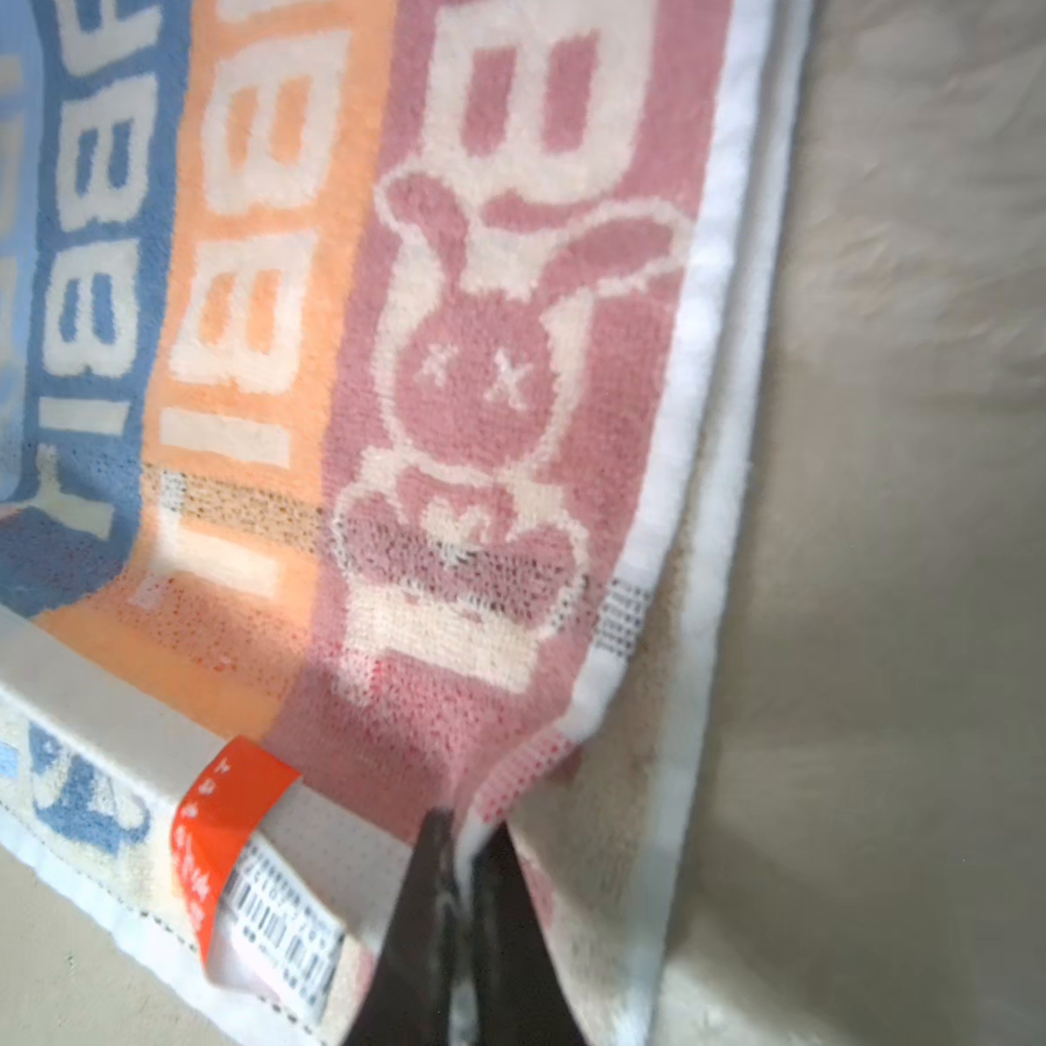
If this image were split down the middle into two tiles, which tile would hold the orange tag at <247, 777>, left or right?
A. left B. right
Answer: A
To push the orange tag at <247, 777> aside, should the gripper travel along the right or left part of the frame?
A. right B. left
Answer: B
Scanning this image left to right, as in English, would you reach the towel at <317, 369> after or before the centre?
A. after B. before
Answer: B
